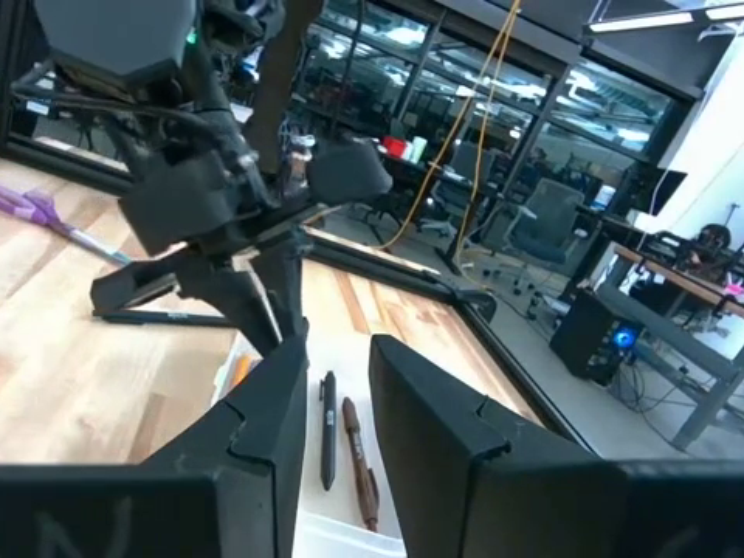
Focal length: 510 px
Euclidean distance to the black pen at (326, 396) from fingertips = 33.9 cm.
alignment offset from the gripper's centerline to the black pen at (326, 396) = 1.0 cm right; 19.5 cm down.
